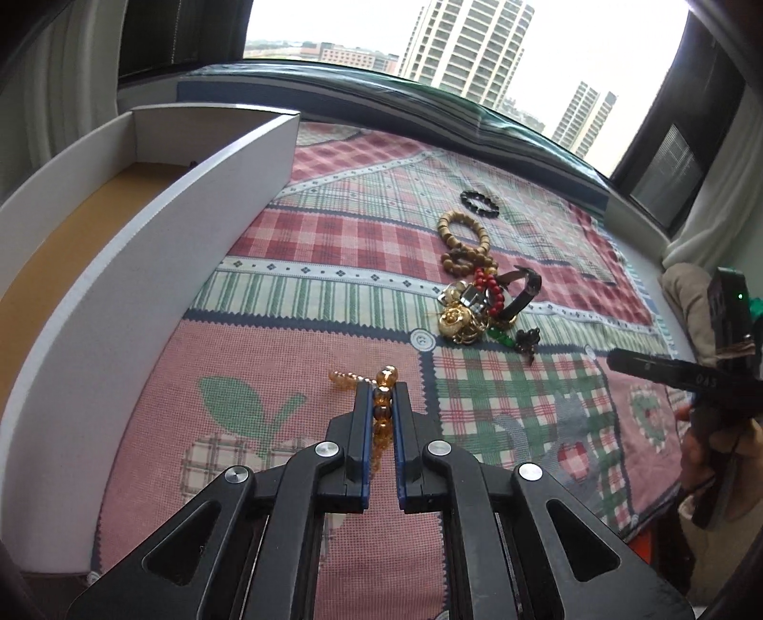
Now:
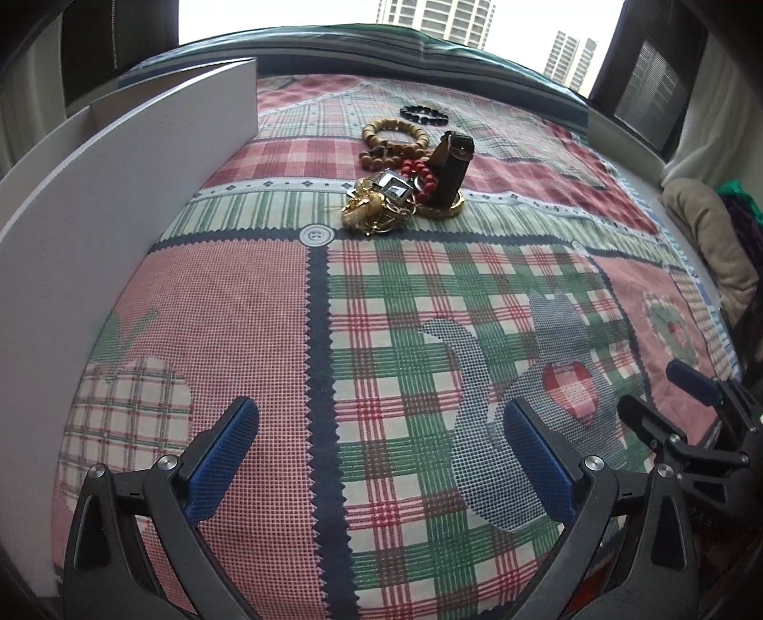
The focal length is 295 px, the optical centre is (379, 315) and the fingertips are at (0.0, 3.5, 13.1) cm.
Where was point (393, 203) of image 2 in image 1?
[476, 319]
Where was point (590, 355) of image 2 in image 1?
[587, 437]
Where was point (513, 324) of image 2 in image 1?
[544, 418]
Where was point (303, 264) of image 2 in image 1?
[417, 366]
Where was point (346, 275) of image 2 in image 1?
[447, 379]
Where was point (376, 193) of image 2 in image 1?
[466, 309]
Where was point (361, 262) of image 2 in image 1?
[455, 368]
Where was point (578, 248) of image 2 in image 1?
[589, 352]
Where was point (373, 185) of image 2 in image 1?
[461, 300]
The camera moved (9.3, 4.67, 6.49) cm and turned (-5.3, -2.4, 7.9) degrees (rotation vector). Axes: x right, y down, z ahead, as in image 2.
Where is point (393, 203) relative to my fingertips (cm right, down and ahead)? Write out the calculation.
Match in image 1: (476, 319)
Lens distortion: small
Without the rotation = (476, 319) rotated by (5.3, 2.4, -7.9) degrees = (488, 277)
Disparity in x = 488 - 393 = 95 px
Pixels from centre = 488 - 379 = 109 px
Depth = (focal length * move right - pixels from centre * move ahead) / disparity = (295 * 9.3 - 109 * 6.49) / 95 = (2743.5 - 707.41) / 95 = 2036.09 / 95 = 21.4 cm
Right of the camera ≈ 1.1 cm
Down from the camera ≈ -8.5 cm
From the fingertips = (right, down, depth) - fingertips = (1.1, -8.5, 21.4) - (0.0, 3.5, 13.1) = (1.1, -12.0, 8.3) cm
If I closed now, would that point be between the fingertips? no
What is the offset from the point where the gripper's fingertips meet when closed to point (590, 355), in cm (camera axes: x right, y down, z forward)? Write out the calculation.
Match in image 1: (587, 437)
Lens distortion: too large to triangulate
Depth ≈ 16.6 cm
Right of the camera ≈ 14.8 cm
Down from the camera ≈ 2.8 cm
From the fingertips = (right, down, depth) - fingertips = (14.8, 2.8, 16.6) - (0.0, 3.5, 13.1) = (14.8, -0.7, 3.5) cm
If I closed now, would that point be between the fingertips? no
